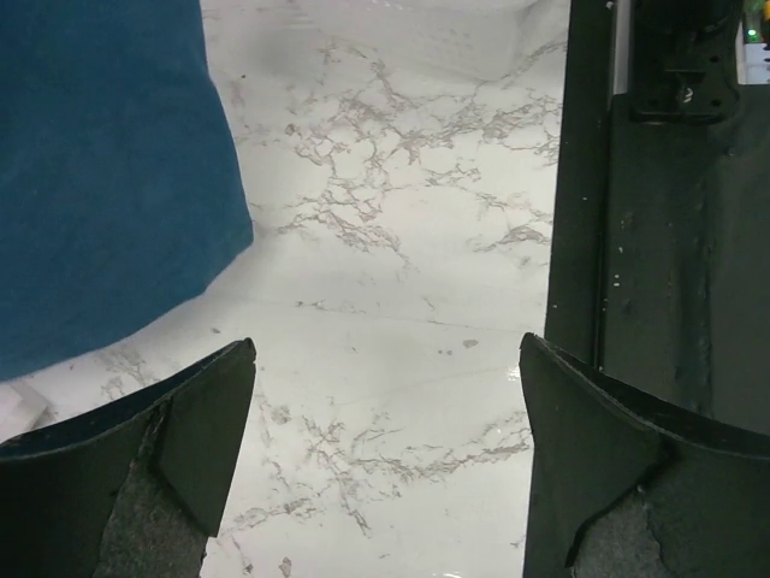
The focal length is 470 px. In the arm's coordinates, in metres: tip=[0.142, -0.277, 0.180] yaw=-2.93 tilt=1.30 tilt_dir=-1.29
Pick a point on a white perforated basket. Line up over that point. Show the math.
White perforated basket: at (474, 41)
Going straight down, the gripper lands at: (453, 424)
Offset right in the picture ~ 0.037 m
Offset up in the picture ~ 0.259 m
Picture right, in the arm's axes = (cos(yaw), sin(yaw)) = (cos(-2.93), sin(-2.93)) = (-0.978, -0.210)
Picture up, in the arm's axes = (-sin(yaw), cos(yaw)) = (0.210, -0.978)
Move = offset right * picture right + offset up * picture up = 0.037 * (-0.978, -0.210) + 0.259 * (0.210, -0.978) = (0.018, -0.261) m
New position = tip + move = (0.142, -0.277) + (0.018, -0.261) = (0.160, -0.538) m
Distance to move = sqrt(0.018**2 + (-0.261)**2) = 0.262 m
Lined up before the move (within 0.02 m)? 0.262 >= 0.02, so no
